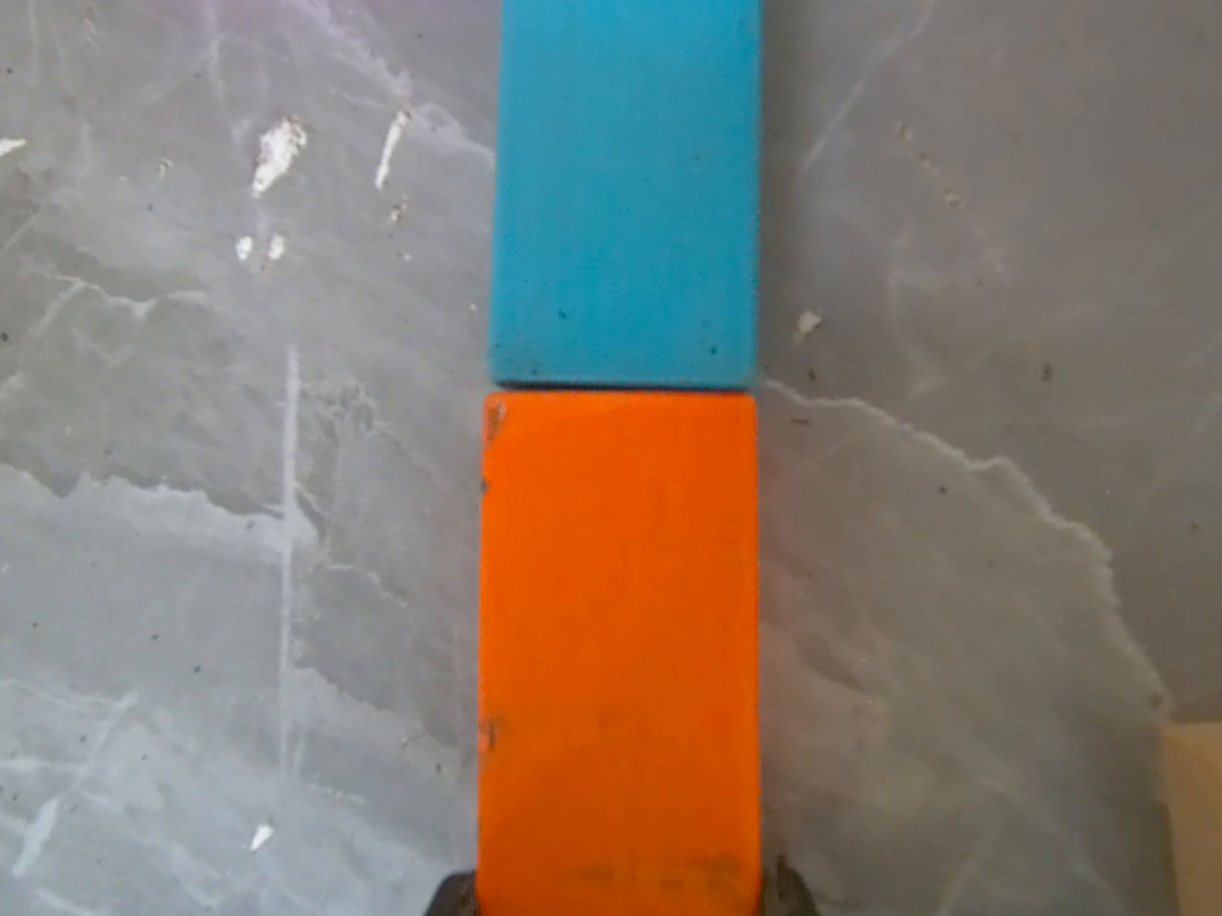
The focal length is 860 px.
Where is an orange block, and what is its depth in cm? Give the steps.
Location: (616, 655)
Opposite edges: (480, 791), (759, 791)
Size in the image = 759 − 480 = 279 px
Physical size ≈ 2.7 cm
Distance from the camera = focal length × physical size / size in the image = 860 × 2.7 / 279 = 8.3 cm
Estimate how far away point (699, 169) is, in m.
0.089
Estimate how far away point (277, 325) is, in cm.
11.5
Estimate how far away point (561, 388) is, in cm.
9.0
